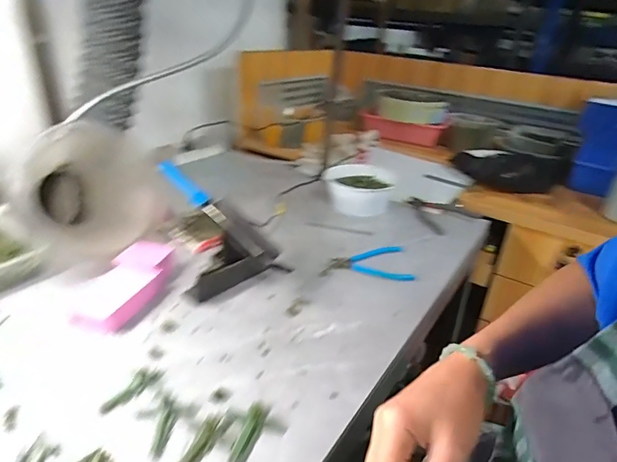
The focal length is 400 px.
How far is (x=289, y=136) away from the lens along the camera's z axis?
1.26 metres

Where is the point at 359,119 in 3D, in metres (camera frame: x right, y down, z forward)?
(0.187, -0.407, 1.435)

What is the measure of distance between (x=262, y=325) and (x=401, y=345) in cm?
19.1

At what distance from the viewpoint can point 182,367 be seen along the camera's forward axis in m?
0.48

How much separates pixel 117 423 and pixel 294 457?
18.3 centimetres

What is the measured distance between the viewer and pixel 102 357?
49.9 cm

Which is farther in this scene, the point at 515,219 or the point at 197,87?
the point at 197,87

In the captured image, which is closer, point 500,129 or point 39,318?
point 39,318

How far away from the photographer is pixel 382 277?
2.139 ft

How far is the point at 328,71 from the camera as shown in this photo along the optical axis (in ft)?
5.59

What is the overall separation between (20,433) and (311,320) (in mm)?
328

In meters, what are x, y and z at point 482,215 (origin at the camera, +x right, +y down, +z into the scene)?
(0.411, -0.036, 0.900)

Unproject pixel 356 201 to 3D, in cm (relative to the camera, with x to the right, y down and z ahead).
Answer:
(10.7, -6.4, 85.5)

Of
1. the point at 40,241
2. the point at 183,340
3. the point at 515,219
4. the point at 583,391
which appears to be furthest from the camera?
the point at 515,219

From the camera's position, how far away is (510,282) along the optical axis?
3.185 feet

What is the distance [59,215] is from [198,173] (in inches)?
15.77

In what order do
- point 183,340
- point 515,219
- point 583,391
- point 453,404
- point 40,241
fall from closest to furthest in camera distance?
point 583,391 → point 453,404 → point 183,340 → point 40,241 → point 515,219

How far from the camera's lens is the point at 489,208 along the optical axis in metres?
0.93

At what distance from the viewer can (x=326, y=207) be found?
0.93 metres

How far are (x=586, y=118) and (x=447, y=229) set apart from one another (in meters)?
0.48

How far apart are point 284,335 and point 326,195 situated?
0.51 m

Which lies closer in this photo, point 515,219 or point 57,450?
point 57,450

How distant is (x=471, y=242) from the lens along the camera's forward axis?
806 mm
